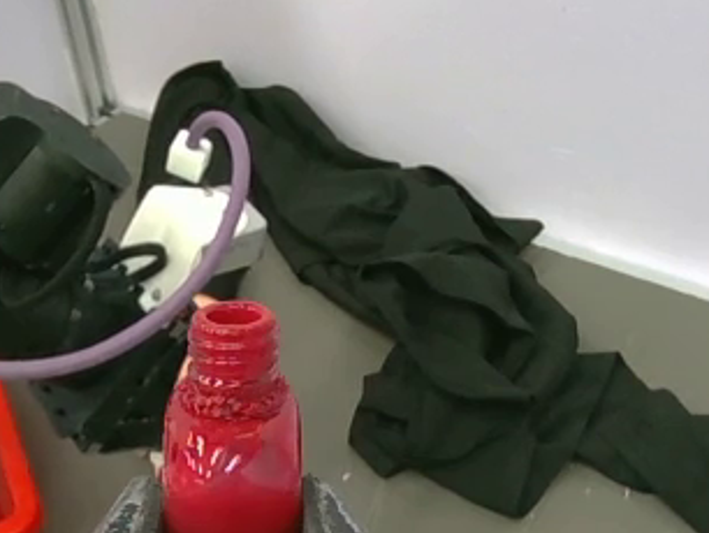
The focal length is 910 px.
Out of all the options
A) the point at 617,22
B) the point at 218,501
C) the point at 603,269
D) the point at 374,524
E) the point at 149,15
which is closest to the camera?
the point at 218,501

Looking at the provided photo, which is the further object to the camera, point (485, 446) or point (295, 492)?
point (485, 446)

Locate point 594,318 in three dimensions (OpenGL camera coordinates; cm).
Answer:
(18.4, -4.2, -72.3)

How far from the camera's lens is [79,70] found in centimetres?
106.3

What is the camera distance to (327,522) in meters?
0.121

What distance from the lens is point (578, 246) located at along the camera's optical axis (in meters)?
0.799

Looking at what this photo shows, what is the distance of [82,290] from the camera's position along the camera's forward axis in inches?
17.16

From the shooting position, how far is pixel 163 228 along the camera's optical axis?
46.4 centimetres

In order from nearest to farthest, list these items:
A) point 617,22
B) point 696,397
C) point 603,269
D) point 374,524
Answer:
1. point 374,524
2. point 696,397
3. point 617,22
4. point 603,269

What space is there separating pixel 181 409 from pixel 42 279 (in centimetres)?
29.4

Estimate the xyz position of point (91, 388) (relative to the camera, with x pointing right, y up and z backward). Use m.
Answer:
(-0.136, -0.063, -0.455)

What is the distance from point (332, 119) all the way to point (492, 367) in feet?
1.225

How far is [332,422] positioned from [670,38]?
0.364 metres

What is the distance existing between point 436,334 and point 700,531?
0.203 m

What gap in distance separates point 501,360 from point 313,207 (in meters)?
0.243

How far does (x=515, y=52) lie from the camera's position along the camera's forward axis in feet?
2.504

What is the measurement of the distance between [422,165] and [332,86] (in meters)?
0.119

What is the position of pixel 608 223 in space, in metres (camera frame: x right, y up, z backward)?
(0.210, 0.033, -0.793)

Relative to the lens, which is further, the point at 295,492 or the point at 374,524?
the point at 374,524

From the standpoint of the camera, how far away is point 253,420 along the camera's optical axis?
0.405 ft

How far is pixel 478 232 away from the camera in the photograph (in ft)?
2.371

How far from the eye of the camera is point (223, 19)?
925 millimetres

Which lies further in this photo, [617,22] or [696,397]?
[617,22]
